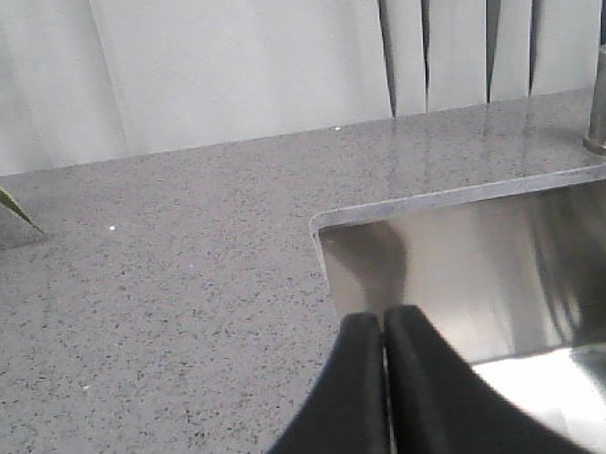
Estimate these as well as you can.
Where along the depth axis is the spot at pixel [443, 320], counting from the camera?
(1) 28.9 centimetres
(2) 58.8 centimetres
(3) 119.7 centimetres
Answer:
2
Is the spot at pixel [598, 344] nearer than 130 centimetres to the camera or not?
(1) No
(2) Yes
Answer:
2
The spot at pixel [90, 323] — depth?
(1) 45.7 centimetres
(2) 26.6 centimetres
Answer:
1
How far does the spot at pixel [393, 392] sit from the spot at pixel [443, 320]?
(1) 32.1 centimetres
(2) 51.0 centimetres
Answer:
2
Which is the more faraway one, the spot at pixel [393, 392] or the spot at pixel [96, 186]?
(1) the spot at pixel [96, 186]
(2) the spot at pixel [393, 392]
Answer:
1
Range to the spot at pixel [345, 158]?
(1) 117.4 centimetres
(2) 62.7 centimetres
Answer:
2
